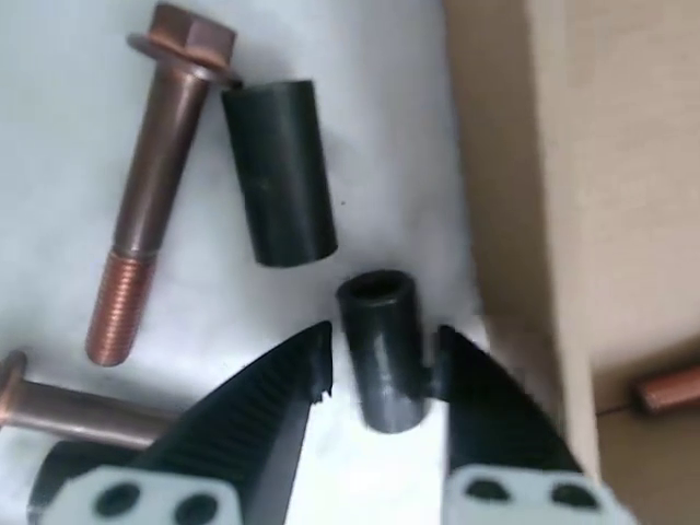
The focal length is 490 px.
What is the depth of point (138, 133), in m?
0.099
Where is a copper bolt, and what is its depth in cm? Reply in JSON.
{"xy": [160, 175], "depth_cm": 9.5}
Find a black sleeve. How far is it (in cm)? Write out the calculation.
Pixel: (378, 327)
Opposite edges: (372, 272), (402, 431)
Apparent span = sqrt((402 - 372)^2 + (431 - 272)^2) = 162 px
True span ≈ 4.0 cm
Distance from the camera = focal length * true span / apparent span = 490 * 4.0 / 162 = 12.1 cm
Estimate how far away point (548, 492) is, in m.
0.074
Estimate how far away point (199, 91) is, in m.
0.092
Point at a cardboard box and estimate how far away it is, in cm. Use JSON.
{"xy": [546, 164], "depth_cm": 7.9}
